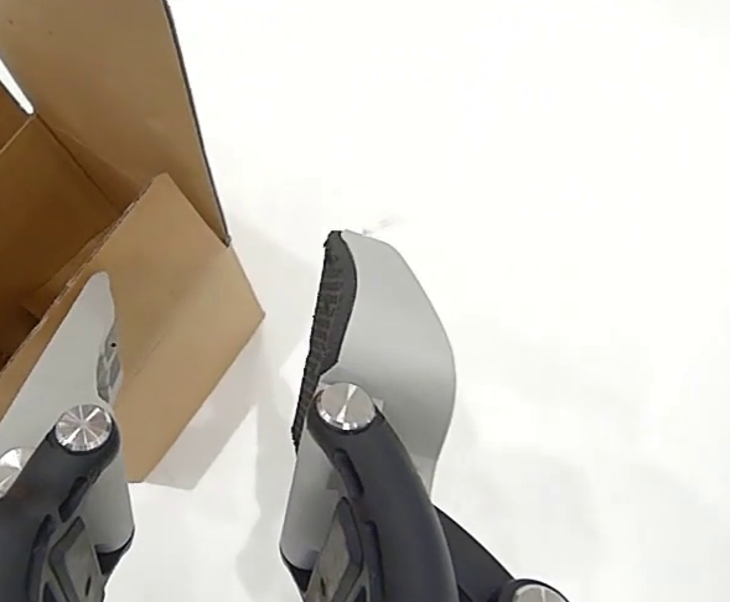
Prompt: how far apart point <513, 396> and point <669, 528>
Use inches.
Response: 2.4

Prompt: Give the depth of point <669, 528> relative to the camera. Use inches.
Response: 8.3

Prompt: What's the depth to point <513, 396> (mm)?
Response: 222

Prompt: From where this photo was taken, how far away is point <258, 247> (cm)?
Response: 23.7

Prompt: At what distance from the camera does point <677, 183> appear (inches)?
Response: 9.6

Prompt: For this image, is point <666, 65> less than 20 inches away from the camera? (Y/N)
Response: Y

